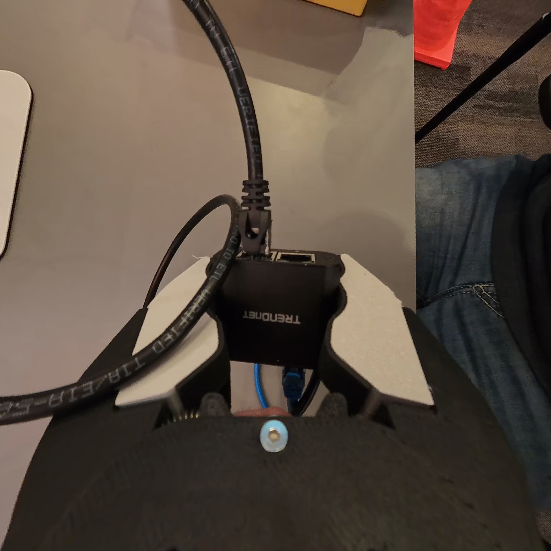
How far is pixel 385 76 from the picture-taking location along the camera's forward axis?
0.974 ft

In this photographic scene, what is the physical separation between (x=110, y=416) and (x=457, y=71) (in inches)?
68.37

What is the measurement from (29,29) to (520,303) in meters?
0.644

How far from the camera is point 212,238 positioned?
0.261 m

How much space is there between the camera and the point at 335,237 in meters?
0.271

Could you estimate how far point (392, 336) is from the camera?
7.6cm

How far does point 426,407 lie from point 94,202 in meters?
0.330

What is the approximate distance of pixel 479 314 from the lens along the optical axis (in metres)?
0.283

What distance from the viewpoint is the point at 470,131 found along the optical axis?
1.089 metres

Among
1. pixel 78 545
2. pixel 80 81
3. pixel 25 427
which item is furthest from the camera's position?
pixel 80 81

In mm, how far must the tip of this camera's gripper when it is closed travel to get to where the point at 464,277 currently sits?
296

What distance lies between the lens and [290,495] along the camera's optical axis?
0.135ft

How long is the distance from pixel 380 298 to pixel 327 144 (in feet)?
0.836

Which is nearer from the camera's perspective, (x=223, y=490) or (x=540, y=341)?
(x=223, y=490)

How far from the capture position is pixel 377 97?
0.960ft

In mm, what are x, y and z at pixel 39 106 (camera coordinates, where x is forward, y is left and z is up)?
(262, 268, 191)

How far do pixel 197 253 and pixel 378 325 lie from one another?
0.221m

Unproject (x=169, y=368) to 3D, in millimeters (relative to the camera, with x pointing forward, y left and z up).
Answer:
(67, 31, -27)

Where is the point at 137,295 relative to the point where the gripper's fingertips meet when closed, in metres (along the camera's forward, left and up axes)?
(0.106, 0.149, -0.032)

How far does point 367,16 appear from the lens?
30.3 centimetres

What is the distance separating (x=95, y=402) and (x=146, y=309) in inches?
1.36

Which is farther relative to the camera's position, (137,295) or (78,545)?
(137,295)

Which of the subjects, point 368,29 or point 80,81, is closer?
point 80,81

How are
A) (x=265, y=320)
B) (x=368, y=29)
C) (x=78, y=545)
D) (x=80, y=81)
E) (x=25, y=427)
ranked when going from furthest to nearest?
(x=368, y=29), (x=80, y=81), (x=25, y=427), (x=265, y=320), (x=78, y=545)

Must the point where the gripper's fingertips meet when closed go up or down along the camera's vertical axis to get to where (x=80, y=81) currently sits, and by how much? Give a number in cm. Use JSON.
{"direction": "up", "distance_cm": 21.6}

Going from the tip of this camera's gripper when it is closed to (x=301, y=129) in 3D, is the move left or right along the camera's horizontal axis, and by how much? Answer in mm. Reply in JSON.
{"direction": "right", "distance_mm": 32}

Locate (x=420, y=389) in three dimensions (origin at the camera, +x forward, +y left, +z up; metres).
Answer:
(0.062, -0.039, -0.030)
